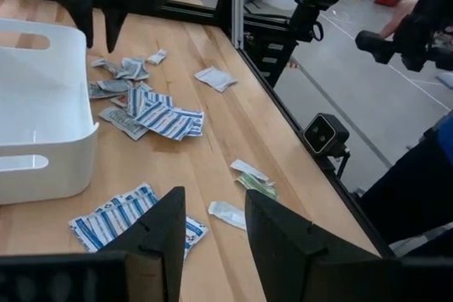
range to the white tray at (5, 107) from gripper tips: 30.9 centimeters
